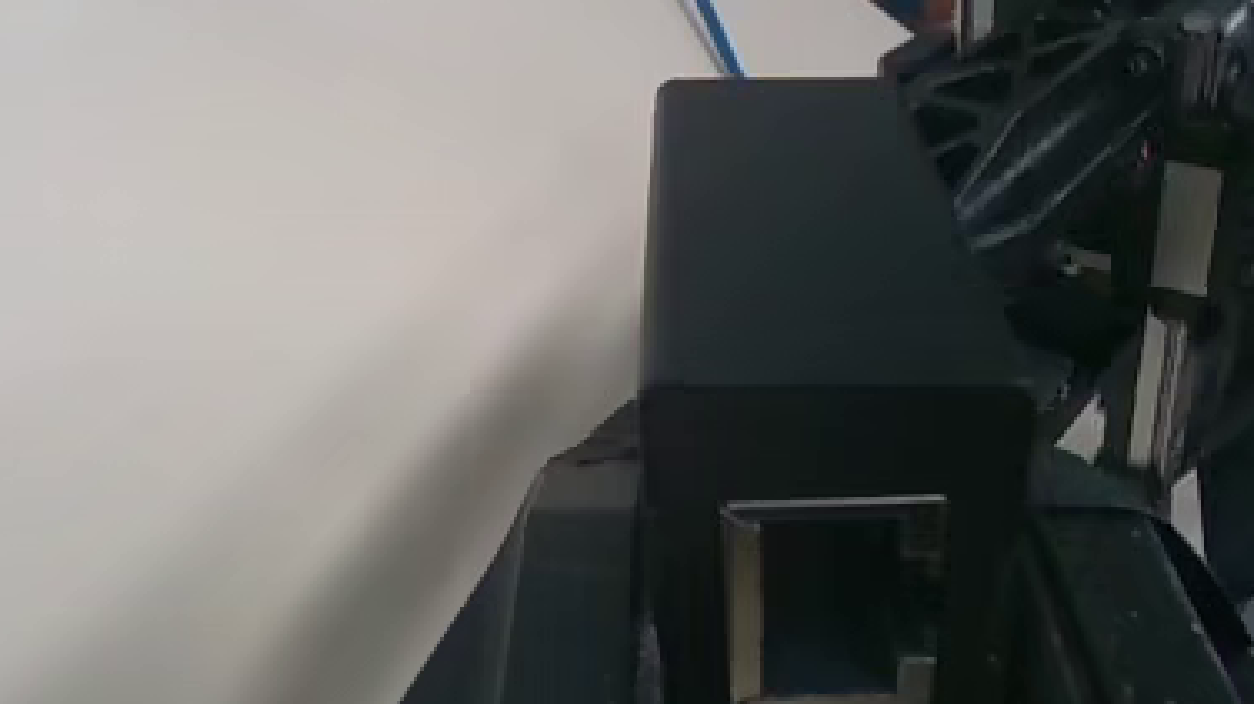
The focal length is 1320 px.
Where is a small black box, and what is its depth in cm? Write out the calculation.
Position in the image: (818, 545)
Opposite edges: (652, 585), (1005, 585)
Span in pixels = 1005 - 652 = 353 px
True span ≈ 2.0 cm
Distance = focal length * true span / span in pixels = 1320 * 2.0 / 353 = 7.5 cm
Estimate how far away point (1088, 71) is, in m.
0.16
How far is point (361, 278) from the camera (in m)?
0.27
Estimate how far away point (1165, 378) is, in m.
0.18
